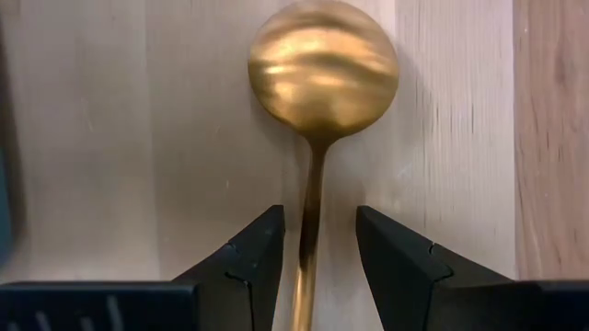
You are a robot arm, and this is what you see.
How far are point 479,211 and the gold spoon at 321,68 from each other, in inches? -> about 3.1 inches
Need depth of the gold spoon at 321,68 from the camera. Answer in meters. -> about 0.092 meters
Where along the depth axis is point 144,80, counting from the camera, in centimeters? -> about 10.5 centimeters
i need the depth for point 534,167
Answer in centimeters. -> about 11.0 centimeters
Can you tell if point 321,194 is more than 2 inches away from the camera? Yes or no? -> yes
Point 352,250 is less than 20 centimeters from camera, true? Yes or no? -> yes
